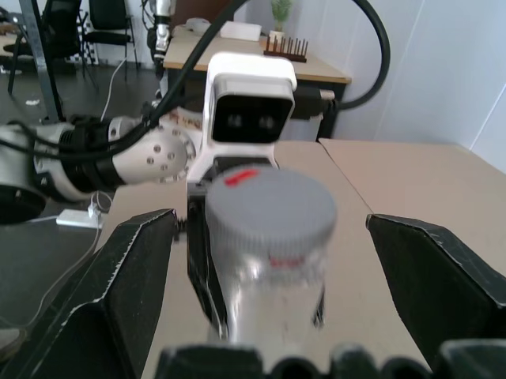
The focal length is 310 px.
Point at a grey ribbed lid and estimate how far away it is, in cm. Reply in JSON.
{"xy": [267, 211], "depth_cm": 10.7}
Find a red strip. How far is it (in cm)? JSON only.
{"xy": [245, 175], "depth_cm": 12.6}
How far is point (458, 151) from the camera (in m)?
0.782
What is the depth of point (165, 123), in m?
0.240
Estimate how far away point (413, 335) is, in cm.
8.0
